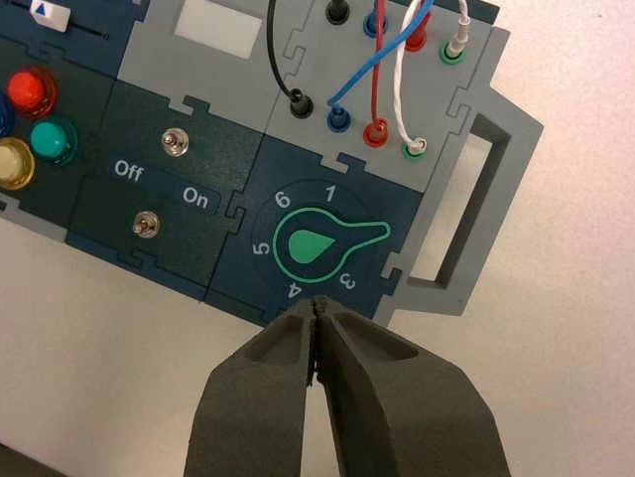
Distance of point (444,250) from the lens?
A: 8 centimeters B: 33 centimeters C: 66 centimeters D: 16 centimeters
B: 33 centimeters
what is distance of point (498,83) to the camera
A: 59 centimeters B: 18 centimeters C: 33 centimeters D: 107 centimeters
C: 33 centimeters
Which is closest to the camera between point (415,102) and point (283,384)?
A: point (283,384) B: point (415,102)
A: point (283,384)
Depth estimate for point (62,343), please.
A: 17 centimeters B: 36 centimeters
B: 36 centimeters
